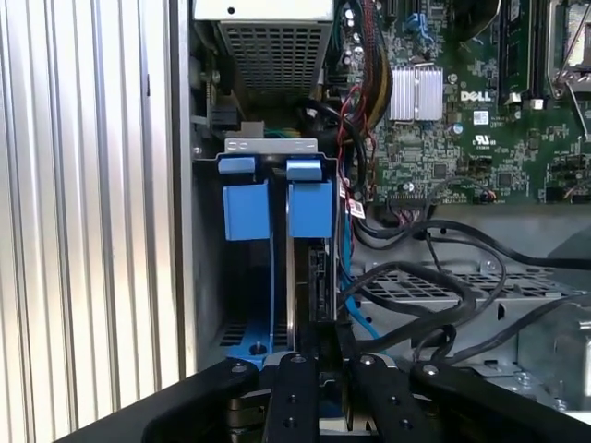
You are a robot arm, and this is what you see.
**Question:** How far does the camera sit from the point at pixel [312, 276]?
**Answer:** 18.3 cm

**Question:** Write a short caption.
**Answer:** A gripper at work inside an open desktop computer.

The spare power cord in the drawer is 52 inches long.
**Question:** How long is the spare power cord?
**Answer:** 52 inches

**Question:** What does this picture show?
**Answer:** A black gripper reaches into an open computer case with blue plastic brackets, a green circuit board, a perforated metal box and many cables, beside a ridged metallic surface.

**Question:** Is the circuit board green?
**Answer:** Yes, it's green.

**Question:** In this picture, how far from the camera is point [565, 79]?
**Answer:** 31.0 cm

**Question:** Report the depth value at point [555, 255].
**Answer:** 28.5 cm

